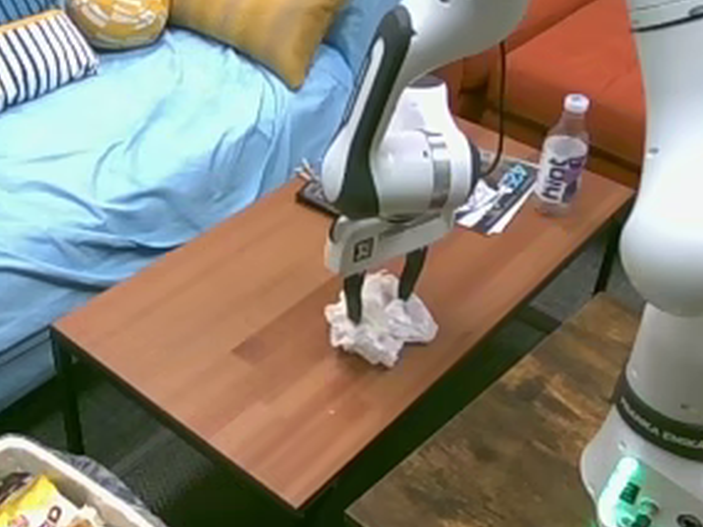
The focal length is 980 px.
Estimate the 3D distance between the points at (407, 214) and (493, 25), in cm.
23.8
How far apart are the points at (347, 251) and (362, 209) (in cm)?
15.5
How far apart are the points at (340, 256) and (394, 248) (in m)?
0.09
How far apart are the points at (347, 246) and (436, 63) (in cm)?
31.0
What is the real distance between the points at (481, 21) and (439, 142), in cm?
18.0
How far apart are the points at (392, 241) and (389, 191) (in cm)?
21.0
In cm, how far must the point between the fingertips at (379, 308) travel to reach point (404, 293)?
4.3
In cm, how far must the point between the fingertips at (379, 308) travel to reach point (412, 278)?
6.1
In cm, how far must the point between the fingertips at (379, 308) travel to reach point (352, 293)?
7.3
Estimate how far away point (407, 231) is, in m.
1.28
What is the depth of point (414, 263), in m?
1.33
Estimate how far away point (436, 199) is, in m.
1.10
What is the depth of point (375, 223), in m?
1.10
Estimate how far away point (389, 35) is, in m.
1.01
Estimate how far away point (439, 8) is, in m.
0.98
